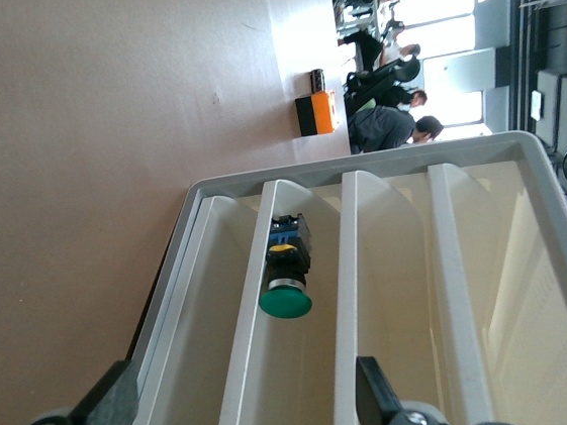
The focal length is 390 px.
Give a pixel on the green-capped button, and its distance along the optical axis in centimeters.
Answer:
(285,300), 28.4 centimeters

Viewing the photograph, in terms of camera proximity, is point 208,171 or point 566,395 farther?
point 208,171

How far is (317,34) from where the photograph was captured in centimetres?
108.7

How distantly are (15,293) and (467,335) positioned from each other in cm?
24.8

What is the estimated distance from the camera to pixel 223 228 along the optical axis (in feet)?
1.13

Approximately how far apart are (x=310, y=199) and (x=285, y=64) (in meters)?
0.48

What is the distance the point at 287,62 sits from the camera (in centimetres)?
75.5

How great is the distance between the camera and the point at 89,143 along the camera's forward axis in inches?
10.07

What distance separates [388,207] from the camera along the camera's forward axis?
1.060ft

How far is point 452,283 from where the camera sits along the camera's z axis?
0.25m

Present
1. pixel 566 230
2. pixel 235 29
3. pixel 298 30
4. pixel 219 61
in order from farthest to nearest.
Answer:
pixel 298 30 > pixel 235 29 > pixel 219 61 > pixel 566 230

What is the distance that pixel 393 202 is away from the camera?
1.063 feet

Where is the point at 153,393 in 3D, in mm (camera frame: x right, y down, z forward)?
(-87, 121, 255)

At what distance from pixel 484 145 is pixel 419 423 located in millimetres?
250

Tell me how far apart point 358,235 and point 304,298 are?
62mm

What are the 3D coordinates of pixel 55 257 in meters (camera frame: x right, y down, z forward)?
(-0.133, 0.026, 0.223)

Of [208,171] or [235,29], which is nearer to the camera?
[208,171]

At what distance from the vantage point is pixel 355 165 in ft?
1.08
